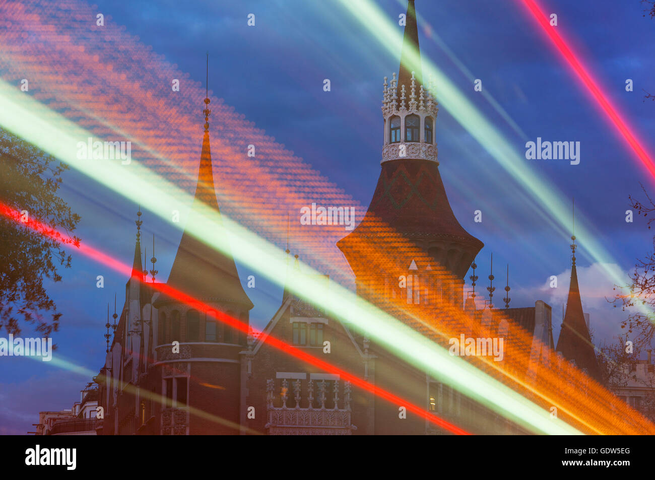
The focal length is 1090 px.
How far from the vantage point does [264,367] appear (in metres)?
58.8

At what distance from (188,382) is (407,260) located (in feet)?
48.5

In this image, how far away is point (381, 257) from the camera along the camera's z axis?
6325 centimetres

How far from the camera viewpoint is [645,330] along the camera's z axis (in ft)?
89.7

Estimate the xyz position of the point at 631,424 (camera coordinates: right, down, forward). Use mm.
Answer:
(20638, 12571, 73875)

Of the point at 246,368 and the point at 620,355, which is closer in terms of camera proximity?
the point at 246,368

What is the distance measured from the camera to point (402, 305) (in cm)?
6272

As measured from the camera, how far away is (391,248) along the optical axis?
63156 millimetres

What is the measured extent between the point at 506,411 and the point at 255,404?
57.8 feet

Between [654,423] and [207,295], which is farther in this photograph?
[654,423]

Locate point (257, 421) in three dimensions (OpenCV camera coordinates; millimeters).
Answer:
(-3709, 9667, 57750)

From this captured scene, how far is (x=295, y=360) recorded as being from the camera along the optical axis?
58.9m

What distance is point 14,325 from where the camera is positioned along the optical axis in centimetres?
3594

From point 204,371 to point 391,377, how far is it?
34.0 feet

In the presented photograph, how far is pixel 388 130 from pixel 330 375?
16.9 m

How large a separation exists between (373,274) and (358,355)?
18.9 feet

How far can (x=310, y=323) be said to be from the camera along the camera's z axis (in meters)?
59.2

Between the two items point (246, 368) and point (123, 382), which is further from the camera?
point (123, 382)

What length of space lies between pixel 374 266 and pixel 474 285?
8.66m

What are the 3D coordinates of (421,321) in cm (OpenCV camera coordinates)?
(544, 470, 6256)
